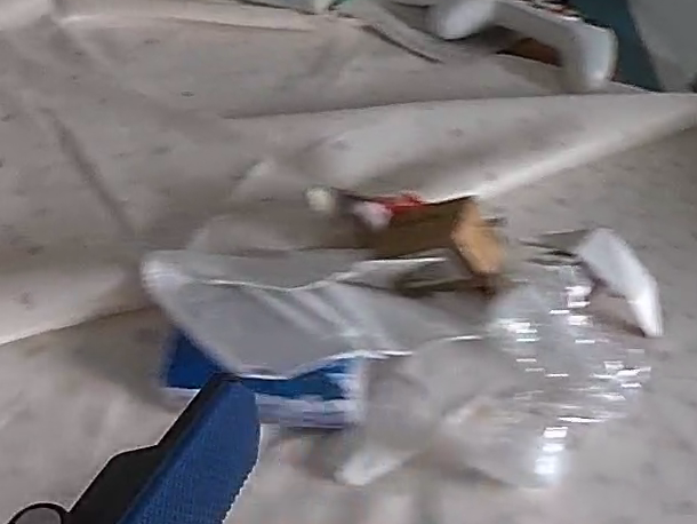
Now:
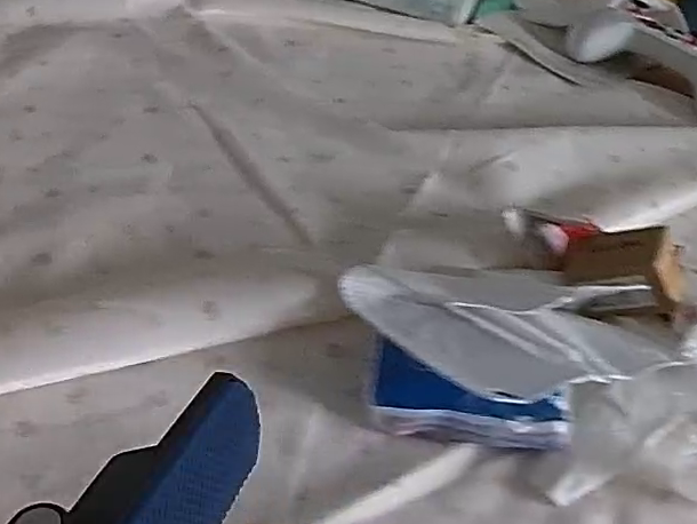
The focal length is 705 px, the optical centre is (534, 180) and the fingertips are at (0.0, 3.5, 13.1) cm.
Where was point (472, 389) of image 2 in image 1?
[235, 366]
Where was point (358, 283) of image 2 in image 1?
[160, 268]
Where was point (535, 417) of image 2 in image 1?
[319, 395]
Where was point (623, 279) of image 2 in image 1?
[424, 252]
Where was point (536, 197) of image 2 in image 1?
[366, 176]
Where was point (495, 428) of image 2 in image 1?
[280, 407]
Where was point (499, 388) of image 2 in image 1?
[261, 365]
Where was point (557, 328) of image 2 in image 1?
[348, 305]
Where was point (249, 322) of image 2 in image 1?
[62, 311]
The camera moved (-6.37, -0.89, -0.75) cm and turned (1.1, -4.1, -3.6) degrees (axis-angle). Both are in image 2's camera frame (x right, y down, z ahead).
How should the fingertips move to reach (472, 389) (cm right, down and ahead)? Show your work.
Match in image 1: (235, 366)
Lens distortion: too large to triangulate
Estimated depth ~ 21.4 cm
Right of the camera ~ -2.0 cm
Down from the camera ~ 6.6 cm
Offset = (right, down, depth) - fingertips = (-2.0, 6.6, 21.4) - (0.0, 3.5, 13.1) = (-2.0, 3.1, 8.3) cm
Between the fingers? no
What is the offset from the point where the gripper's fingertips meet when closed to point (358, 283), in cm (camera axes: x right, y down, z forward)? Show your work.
Match in image 1: (160, 268)
Lens distortion: too large to triangulate
Estimated depth ~ 25.5 cm
Right of the camera ~ -6.6 cm
Down from the camera ~ 3.8 cm
Offset = (right, down, depth) - fingertips = (-6.6, 3.8, 25.5) - (0.0, 3.5, 13.1) = (-6.6, 0.3, 12.4) cm
Between the fingers? no
